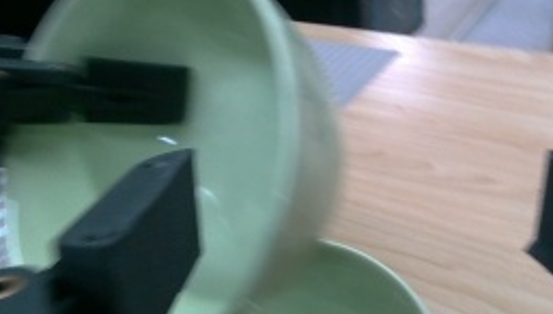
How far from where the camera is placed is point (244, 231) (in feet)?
0.588

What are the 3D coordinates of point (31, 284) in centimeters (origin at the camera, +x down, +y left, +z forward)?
(1.7, 3.2, 6.5)

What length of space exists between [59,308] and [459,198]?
1.015 ft

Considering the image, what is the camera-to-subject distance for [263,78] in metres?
0.184

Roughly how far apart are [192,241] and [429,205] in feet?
0.881

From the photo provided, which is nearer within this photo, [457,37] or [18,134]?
[18,134]

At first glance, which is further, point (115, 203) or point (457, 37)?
point (457, 37)

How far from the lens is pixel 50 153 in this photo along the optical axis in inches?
7.70

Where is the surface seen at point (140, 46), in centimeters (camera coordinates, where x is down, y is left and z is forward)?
(-4.5, 5.5, 19.7)

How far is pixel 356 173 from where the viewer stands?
372mm

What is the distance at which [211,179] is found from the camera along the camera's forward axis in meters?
0.196

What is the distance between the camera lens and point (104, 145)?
20.4 cm

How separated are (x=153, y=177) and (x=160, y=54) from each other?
124 millimetres

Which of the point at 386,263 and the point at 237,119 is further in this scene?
the point at 386,263

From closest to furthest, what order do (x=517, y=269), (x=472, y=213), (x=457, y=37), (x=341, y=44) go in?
(x=517, y=269) → (x=472, y=213) → (x=341, y=44) → (x=457, y=37)

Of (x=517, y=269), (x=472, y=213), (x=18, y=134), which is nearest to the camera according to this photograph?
(x=18, y=134)

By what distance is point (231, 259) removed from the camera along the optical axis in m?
0.176

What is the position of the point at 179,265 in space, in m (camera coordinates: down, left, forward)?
(0.019, 0.017, 0.087)

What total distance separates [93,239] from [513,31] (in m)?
2.352

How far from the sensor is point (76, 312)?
68 mm

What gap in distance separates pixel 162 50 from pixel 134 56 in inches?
0.47

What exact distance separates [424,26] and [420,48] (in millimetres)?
1844

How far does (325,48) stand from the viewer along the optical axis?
22.97 inches
